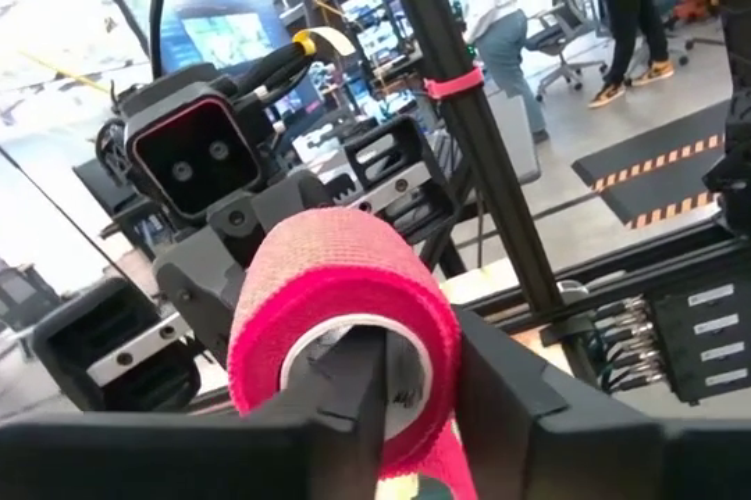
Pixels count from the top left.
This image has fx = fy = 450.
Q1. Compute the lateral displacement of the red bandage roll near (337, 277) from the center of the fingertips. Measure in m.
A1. left 0.018

